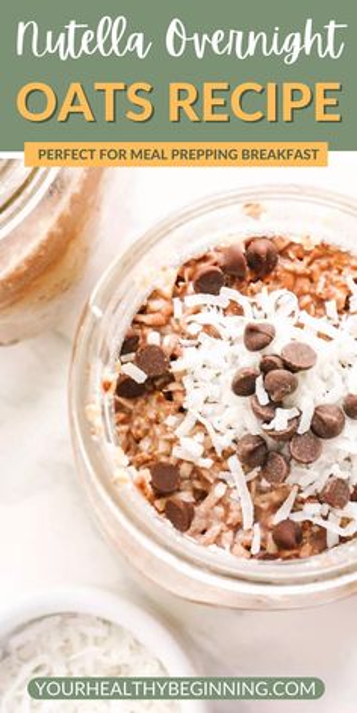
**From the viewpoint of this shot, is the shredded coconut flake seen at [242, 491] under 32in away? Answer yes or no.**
Yes

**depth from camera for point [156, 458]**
I'd estimate 17.2in.

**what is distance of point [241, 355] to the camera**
It's about 17.0in away.

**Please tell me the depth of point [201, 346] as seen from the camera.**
Somewhere near 17.1in.

